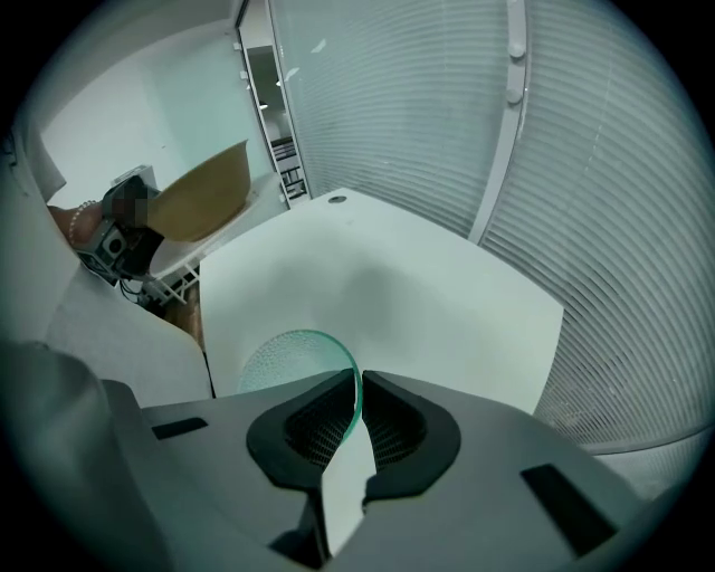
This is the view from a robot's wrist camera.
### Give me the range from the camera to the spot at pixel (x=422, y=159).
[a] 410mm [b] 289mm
a

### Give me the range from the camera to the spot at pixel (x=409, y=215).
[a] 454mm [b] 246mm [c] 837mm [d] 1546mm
a

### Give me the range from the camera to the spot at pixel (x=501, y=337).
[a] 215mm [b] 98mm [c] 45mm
a

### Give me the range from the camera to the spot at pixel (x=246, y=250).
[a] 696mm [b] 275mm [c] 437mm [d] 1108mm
c

